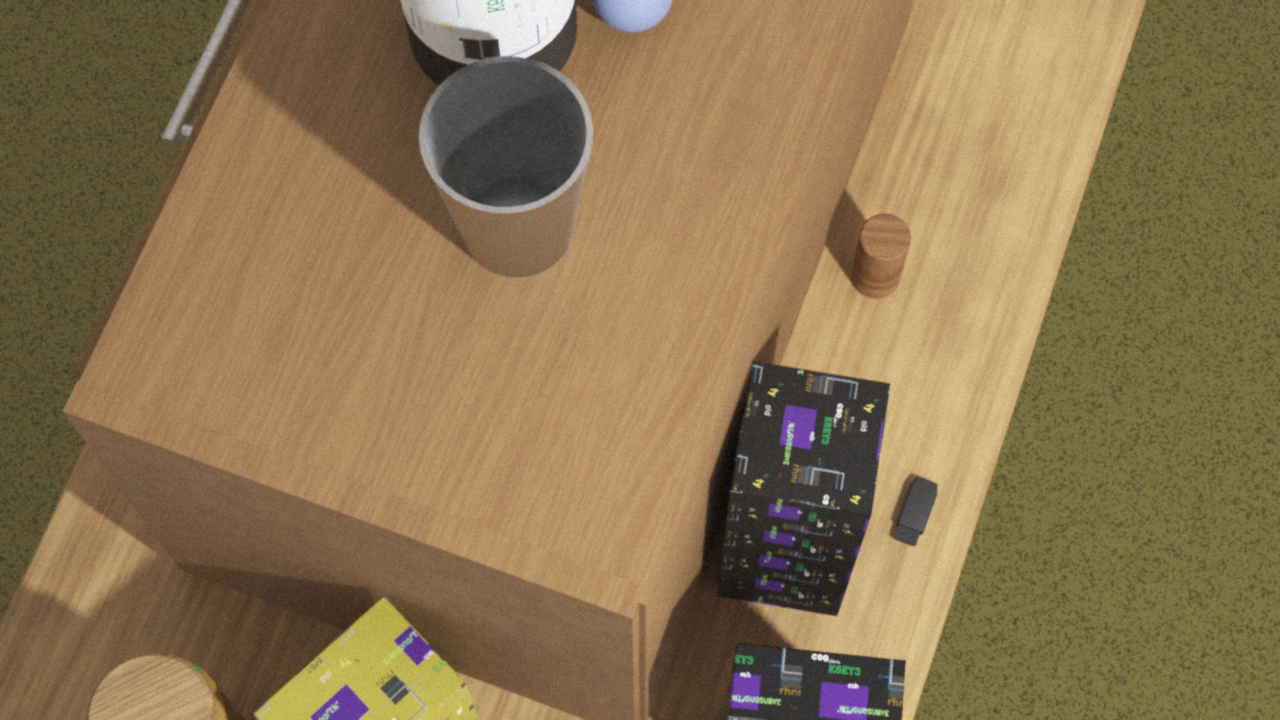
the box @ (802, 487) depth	1.2m
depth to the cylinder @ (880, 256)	1.4m
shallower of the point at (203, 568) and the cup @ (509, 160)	The cup @ (509, 160)
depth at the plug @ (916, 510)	1.4m
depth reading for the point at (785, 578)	1.3m
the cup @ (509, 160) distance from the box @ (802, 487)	0.2m
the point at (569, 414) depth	1.1m
